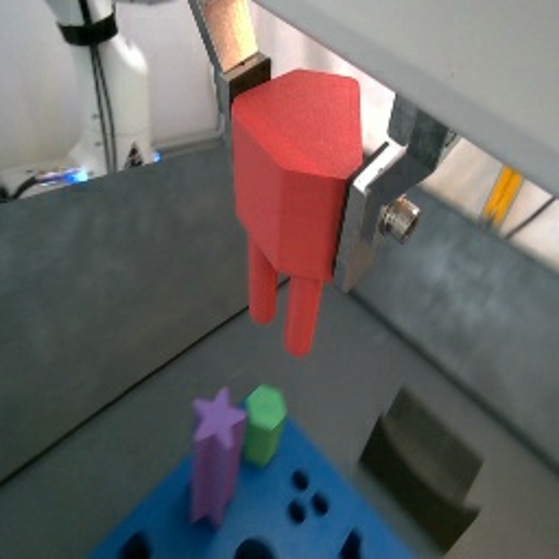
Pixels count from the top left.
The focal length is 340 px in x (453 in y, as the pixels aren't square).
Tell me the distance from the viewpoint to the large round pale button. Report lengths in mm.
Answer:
I can't see the large round pale button here.
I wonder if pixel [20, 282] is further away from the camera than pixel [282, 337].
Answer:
nope
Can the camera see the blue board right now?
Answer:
yep
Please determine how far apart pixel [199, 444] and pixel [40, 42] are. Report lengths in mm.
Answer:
Looks like 748 millimetres.
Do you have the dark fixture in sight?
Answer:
yep
